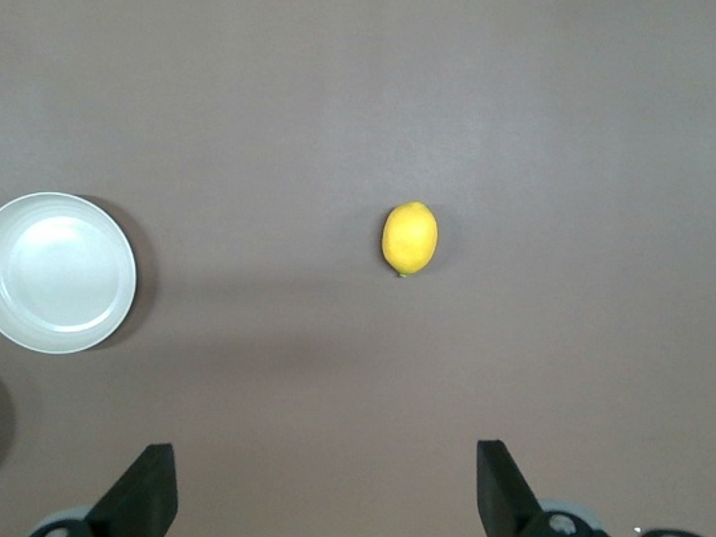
Depth estimate for point (40,12), please. Give it in m. 0.609
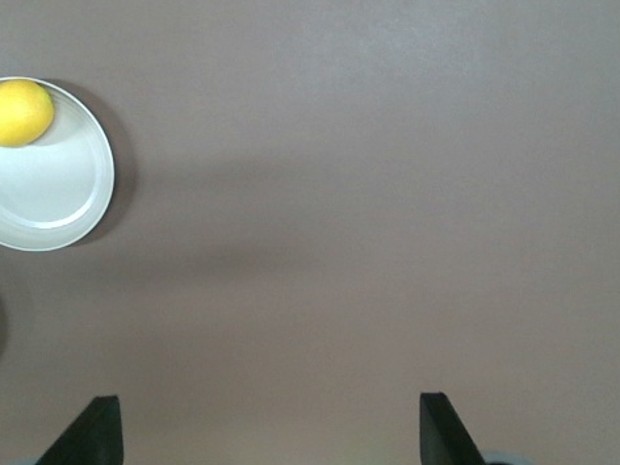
Depth estimate for point (557,223), please. Give it in m. 0.618
